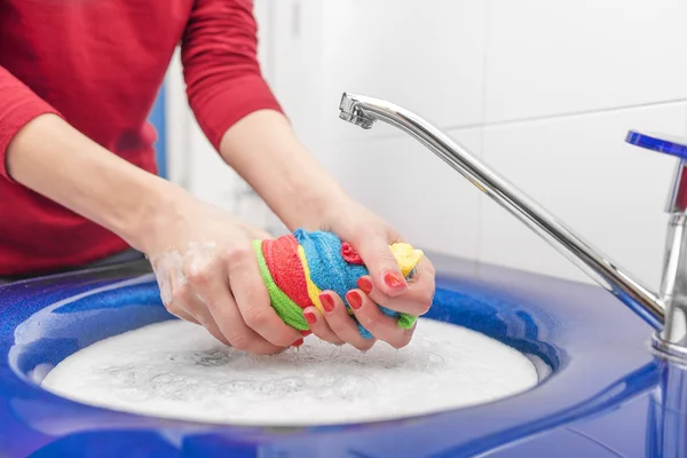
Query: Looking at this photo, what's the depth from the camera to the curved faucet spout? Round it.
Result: 29 inches
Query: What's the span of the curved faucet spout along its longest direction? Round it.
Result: 11 inches
